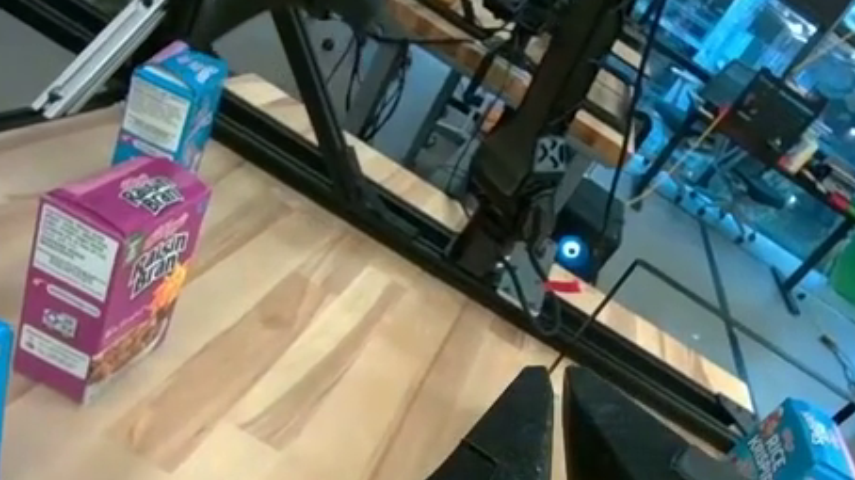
(1) If each half of the frame held a separate inventory, which half's inventory, left or right, would contain the blue cereal box at x=791, y=456?
Solution: right
(2) If the image were rotated by two quarter turns, would the pink Raisin Bran box at x=119, y=221 sit on the left or right?
Solution: right
(3) If you ran np.flipud on the photo, which side would the pink Raisin Bran box at x=119, y=221 appear on, right or left?
Solution: left
